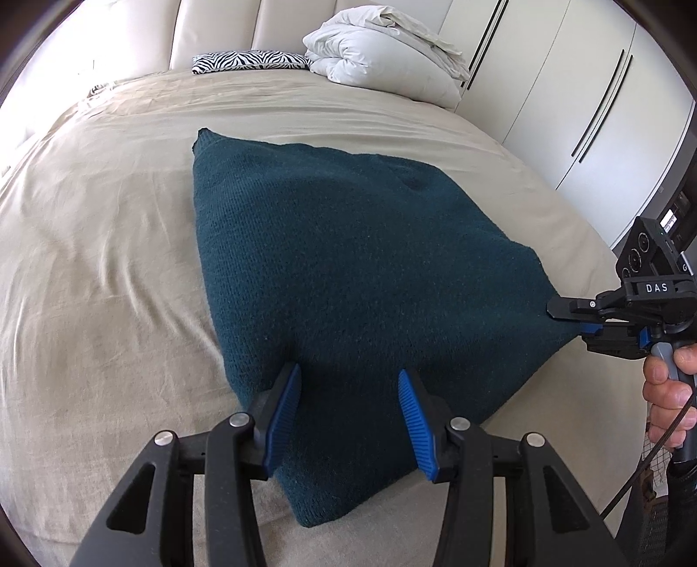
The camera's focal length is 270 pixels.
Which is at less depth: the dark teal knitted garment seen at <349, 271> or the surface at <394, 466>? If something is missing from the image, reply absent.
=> The surface at <394, 466>.
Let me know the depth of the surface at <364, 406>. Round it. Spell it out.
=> Eleven centimetres.
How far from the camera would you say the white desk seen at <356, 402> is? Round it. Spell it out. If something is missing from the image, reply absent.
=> absent
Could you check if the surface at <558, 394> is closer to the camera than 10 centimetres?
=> No.
